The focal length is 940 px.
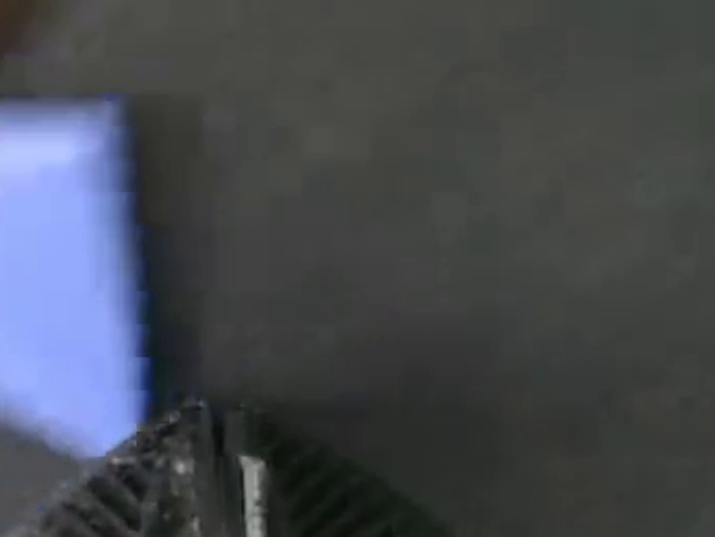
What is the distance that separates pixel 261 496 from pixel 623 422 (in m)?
0.045

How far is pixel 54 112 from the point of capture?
10.0cm

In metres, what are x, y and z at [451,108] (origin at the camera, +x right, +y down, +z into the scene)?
(0.010, -0.017, 0.100)

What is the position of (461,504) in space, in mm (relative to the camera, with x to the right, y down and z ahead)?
(14, 31, 122)

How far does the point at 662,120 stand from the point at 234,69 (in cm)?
4.5

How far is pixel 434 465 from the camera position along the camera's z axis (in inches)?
4.70

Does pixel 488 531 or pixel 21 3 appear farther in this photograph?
pixel 488 531

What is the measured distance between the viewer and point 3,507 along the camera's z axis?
0.400 ft

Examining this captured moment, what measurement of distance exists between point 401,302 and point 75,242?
38mm

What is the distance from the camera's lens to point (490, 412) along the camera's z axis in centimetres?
11.6

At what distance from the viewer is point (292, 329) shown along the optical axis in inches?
4.39

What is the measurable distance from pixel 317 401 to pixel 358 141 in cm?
3.4

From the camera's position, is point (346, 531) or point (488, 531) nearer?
point (346, 531)

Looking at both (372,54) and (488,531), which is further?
(488,531)

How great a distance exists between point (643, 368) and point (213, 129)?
0.057 metres

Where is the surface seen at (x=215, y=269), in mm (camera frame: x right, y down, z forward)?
(-16, 0, 108)

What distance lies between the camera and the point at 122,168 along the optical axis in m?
0.102

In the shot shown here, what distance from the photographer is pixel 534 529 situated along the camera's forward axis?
124 mm

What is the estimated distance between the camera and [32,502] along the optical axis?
4.79 inches

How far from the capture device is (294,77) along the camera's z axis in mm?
99
